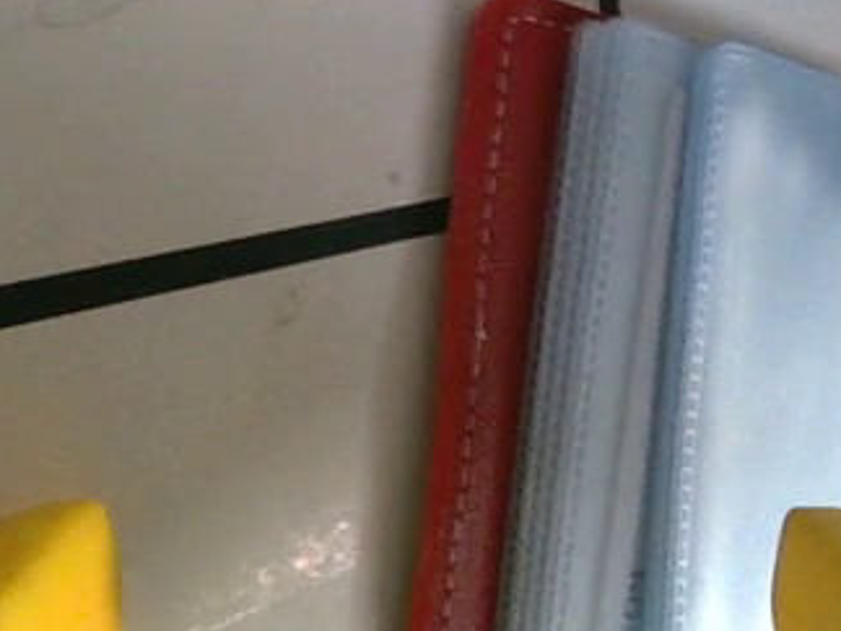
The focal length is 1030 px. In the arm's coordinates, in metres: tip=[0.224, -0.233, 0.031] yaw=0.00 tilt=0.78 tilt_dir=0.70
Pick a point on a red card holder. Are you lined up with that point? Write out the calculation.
Red card holder: at (523, 27)
Going straight down, the gripper lands at: (321, 498)
Gap right in the image: about 0.023 m
Gap up in the image: about 0.053 m
Image right, in the arm's axes = (cos(yaw), sin(yaw)) = (cos(0.00), sin(0.00)) = (1.000, 0.000)
Image up, in the arm's axes = (-sin(yaw), cos(yaw)) = (0.000, 1.000)
Move = gap right * image right + gap up * image up = 0.023 * (1.000, 0.000) + 0.053 * (0.000, 1.000) = (0.023, 0.053) m
Goal = tip + move = (0.224, -0.233) + (0.023, 0.053) = (0.247, -0.180) m
Distance to move = sqrt(0.023^2 + 0.053^2) = 0.058 m
Lined up (within 0.02 m)? 0.058 >= 0.02, so no
